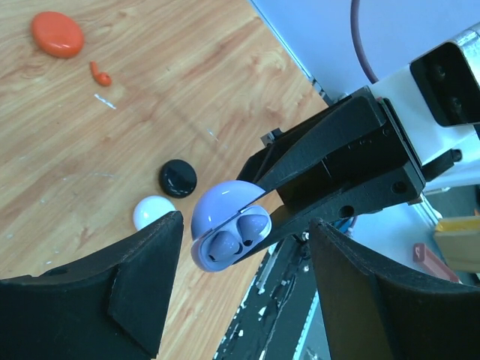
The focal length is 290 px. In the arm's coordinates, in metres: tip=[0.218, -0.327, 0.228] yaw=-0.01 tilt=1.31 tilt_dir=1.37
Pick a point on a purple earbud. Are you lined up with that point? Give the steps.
Purple earbud: at (229, 225)
Spot straight below the gripper: (237, 220)
Gap right in the picture ~ -0.004 m
Gap up in the picture ~ -0.003 m
Picture right, in the arm's axes = (cos(yaw), sin(yaw)) = (cos(-0.01), sin(-0.01)) = (1.000, -0.010)
Picture up, in the arm's axes = (-sin(yaw), cos(yaw)) = (0.010, 1.000)
Move = gap right * picture right + gap up * picture up = -0.004 * (1.000, -0.010) + (-0.003) * (0.010, 1.000) = (-0.004, -0.003) m
Target = tip + move = (0.218, -0.327) + (-0.004, -0.003) = (0.214, -0.330) m
Distance to move = sqrt((-0.004)**2 + (-0.003)**2) = 0.005 m
Lined up (within 0.02 m)? 0.005 < 0.02, so yes
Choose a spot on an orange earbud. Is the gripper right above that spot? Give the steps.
Orange earbud: at (102, 78)
Spot straight below the gripper: (237, 220)
Gap right in the picture ~ -0.066 m
Gap up in the picture ~ 0.196 m
Picture right, in the arm's axes = (cos(yaw), sin(yaw)) = (cos(-0.01), sin(-0.01)) = (1.000, -0.010)
Picture up, in the arm's axes = (-sin(yaw), cos(yaw)) = (0.010, 1.000)
Move = gap right * picture right + gap up * picture up = -0.066 * (1.000, -0.010) + 0.196 * (0.010, 1.000) = (-0.064, 0.197) m
Target = tip + move = (0.218, -0.327) + (-0.064, 0.197) = (0.154, -0.130) m
Distance to move = sqrt((-0.064)**2 + 0.197**2) = 0.207 m
Lined up (within 0.02 m)? 0.207 >= 0.02, so no
